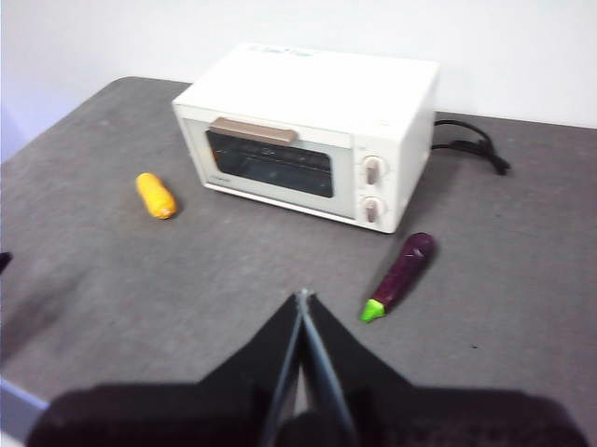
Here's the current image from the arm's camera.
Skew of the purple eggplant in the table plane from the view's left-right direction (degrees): 53
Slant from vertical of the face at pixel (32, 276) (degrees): 90
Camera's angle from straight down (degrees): 43
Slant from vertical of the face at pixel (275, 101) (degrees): 89
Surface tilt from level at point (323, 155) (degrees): 86
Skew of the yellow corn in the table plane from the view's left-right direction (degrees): 55
